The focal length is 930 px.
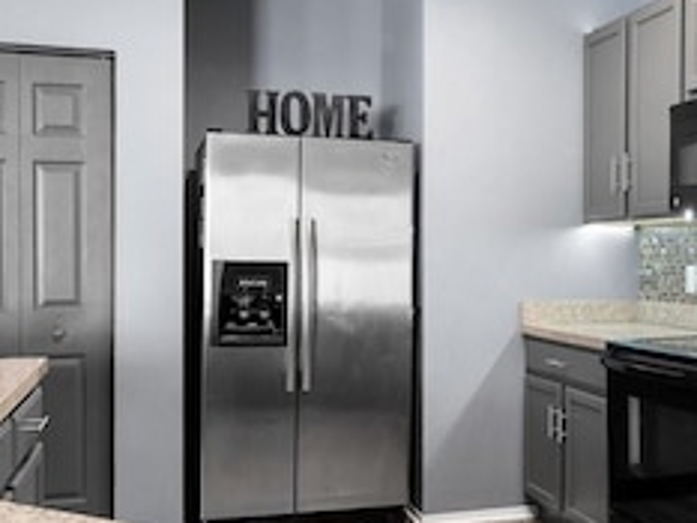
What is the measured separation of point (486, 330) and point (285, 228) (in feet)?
3.33

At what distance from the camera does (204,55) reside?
15.4ft

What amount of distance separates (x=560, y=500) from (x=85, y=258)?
2156 millimetres

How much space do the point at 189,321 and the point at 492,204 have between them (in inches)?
56.6

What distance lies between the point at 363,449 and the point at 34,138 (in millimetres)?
1864

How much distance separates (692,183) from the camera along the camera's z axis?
10.8 feet

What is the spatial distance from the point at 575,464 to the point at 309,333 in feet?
4.02

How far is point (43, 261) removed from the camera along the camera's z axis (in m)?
3.79

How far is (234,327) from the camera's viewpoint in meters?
3.95

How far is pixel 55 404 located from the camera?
3769mm

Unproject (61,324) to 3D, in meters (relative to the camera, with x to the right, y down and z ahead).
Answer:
(-1.11, 0.24, 3.80)

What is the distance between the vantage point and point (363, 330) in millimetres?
4058

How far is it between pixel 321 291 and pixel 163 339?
0.67m

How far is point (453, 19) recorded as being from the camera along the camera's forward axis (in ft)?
13.5

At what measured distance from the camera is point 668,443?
115 inches

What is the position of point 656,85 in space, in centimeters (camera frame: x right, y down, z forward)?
(125, -71, 362)

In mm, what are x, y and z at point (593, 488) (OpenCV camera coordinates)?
(956, 877, 3526)

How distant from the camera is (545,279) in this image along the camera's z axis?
167 inches
